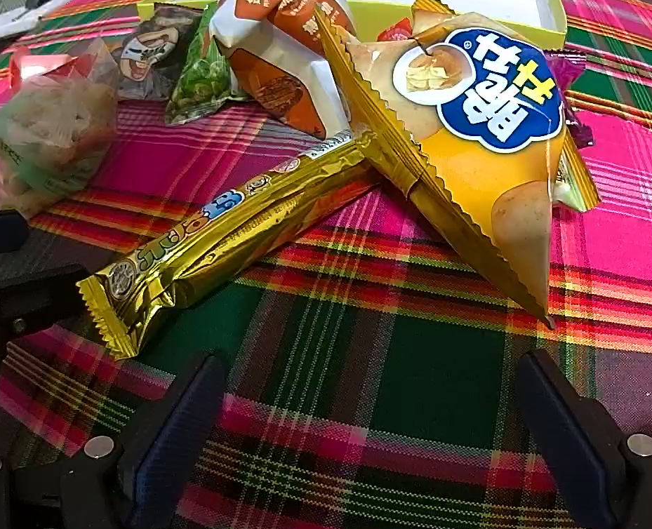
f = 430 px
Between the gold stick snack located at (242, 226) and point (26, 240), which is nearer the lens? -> the gold stick snack located at (242, 226)
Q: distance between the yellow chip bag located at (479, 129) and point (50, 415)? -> I'd say 0.158 m.
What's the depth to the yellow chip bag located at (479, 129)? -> Depth: 0.096 m.
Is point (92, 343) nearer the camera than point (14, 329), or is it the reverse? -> Going with point (14, 329).
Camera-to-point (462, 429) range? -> Somewhere near 0.109 m.
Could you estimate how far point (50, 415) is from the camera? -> 0.119 m from the camera.
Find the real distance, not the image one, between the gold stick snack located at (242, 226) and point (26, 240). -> approx 0.122 m
